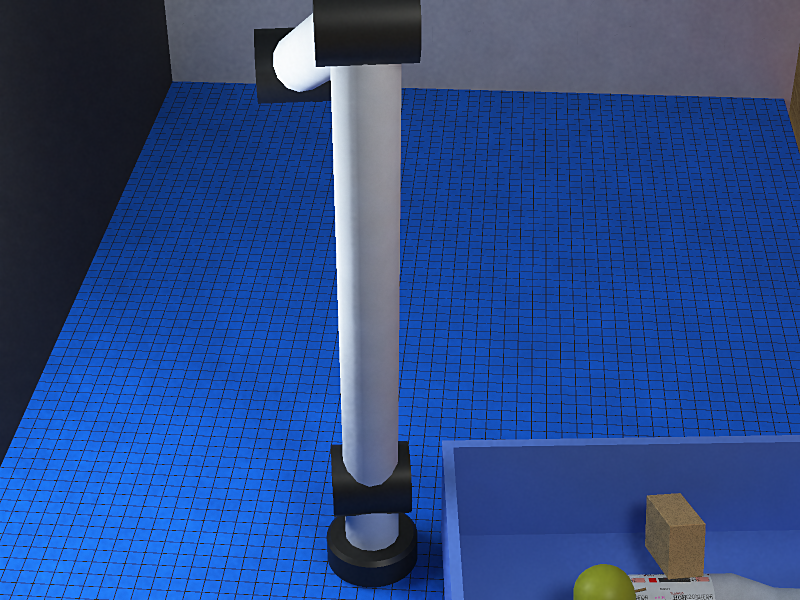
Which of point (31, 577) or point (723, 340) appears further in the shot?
point (723, 340)

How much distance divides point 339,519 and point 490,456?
166 mm

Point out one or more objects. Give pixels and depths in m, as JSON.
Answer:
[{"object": "box", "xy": [675, 536], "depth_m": 1.389}]

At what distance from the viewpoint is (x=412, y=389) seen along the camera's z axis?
174.0 cm

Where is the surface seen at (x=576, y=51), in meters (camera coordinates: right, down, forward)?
(0.270, -0.380, 2.313)

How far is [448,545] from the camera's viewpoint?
53.47 inches

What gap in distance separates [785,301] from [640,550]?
1.643ft

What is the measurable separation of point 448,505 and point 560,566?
0.167 m

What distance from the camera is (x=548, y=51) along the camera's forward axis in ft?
7.600

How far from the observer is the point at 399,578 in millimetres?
1481

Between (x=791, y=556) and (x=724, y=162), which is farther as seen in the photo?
(x=724, y=162)

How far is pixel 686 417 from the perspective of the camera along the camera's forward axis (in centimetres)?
169.4

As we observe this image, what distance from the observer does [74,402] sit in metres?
1.724

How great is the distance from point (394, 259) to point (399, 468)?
0.899 feet

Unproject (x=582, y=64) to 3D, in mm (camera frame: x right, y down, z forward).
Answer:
(280, -362, 2324)

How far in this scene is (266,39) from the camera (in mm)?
1356

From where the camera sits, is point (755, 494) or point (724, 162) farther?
point (724, 162)

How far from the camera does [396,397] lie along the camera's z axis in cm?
135.7
